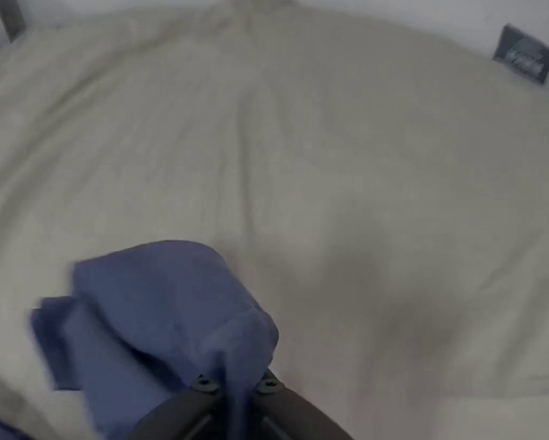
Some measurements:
Looking at this photo, what's the depth of point column 284, row 38? Roughly is fine.
About 49 centimeters.
Looking at this photo, what's the depth of point column 311, row 112? Roughly is fine.
About 35 centimeters.
Looking at this photo, what's the depth of point column 415, row 313? Roughly is fine.
About 21 centimeters.
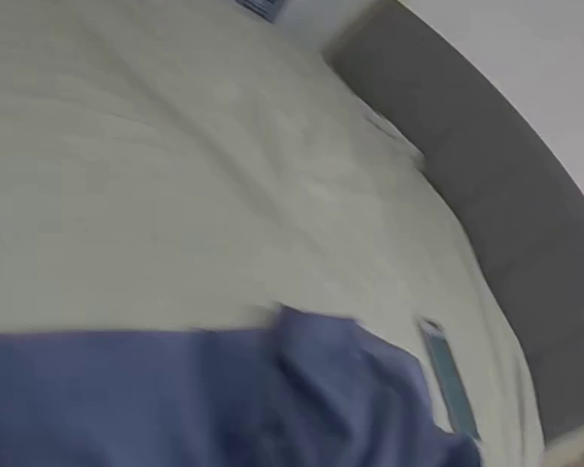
Looking at this photo, what's the depth of point column 31, row 181? Roughly is fine.
About 22 centimeters.
Looking at this photo, what's the depth of the shirt at column 9, row 439? Roughly is fine.
About 12 centimeters.
Looking at this photo, what's the depth of point column 243, row 217? Roughly is fine.
About 36 centimeters.
